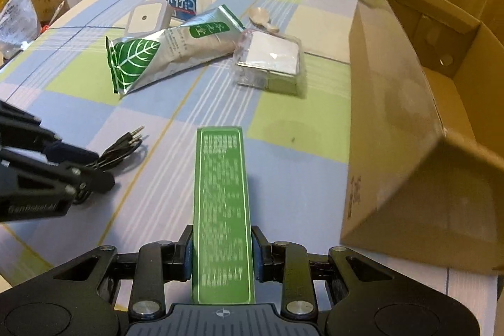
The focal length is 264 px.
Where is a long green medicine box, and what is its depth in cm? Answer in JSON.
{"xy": [222, 189], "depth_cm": 12.3}
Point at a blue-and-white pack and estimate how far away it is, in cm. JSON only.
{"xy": [185, 2], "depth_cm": 33.4}
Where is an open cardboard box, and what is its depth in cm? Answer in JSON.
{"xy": [399, 137], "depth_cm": 11.7}
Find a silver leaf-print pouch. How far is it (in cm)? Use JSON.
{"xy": [160, 56], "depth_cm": 27.5}
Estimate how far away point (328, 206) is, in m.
0.202
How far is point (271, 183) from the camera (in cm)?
21.4
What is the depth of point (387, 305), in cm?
5.1
